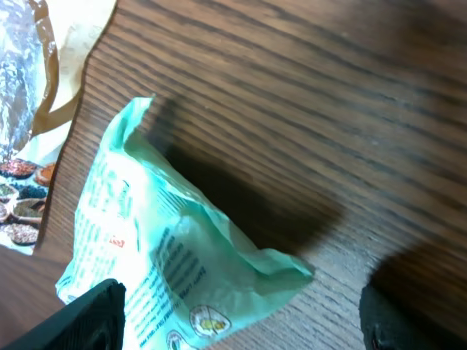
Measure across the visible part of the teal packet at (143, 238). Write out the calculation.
Real span ≈ 6.6 cm
Opposite edges: (87, 178), (232, 333)
Span in pixels = sqrt((232 - 87)^2 + (333 - 178)^2) = 212 px
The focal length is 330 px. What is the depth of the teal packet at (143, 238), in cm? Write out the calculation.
Depth = focal length * real span / span in pixels = 330 * 6.6 / 212 = 10.3 cm
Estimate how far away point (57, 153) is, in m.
0.154
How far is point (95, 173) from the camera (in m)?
0.102
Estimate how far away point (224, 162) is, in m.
0.111
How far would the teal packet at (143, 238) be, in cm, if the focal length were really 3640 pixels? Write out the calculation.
Depth = focal length * real span / span in pixels = 3640 * 6.6 / 212 = 113.3 cm
